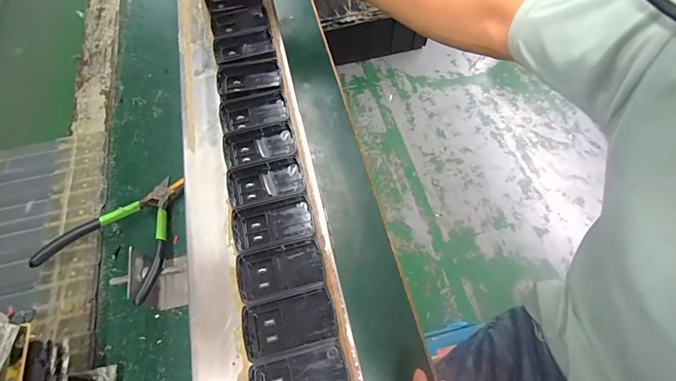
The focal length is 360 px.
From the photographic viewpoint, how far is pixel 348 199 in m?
0.399

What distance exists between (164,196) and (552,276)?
1120 mm

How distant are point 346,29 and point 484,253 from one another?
0.905 metres

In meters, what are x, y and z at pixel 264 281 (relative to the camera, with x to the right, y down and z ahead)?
(-0.061, 0.075, 0.298)

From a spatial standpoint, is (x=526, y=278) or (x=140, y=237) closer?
(x=140, y=237)

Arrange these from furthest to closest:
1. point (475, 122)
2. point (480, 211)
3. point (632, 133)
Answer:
1. point (475, 122)
2. point (480, 211)
3. point (632, 133)

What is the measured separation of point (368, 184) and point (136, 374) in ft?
0.936

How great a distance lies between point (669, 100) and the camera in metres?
0.201

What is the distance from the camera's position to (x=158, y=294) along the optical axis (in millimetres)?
342

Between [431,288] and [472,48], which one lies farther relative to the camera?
[431,288]

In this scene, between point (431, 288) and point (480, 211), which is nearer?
point (431, 288)

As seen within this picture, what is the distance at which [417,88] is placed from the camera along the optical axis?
1.462 metres

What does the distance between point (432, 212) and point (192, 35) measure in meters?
0.943

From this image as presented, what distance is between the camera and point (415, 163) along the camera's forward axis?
4.201 ft

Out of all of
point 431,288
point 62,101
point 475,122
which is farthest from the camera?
point 475,122

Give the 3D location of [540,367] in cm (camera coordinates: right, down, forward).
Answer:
(23.5, 20.5, 41.4)

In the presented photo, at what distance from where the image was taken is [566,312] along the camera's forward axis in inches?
16.19

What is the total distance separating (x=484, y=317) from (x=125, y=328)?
98.3 centimetres

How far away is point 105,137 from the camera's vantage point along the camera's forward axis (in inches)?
16.72

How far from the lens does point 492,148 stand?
4.302 feet

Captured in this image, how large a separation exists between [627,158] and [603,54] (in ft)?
0.239

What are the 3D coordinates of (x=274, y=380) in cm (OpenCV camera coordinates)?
(-4.7, 13.9, 26.1)

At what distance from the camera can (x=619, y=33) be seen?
230mm
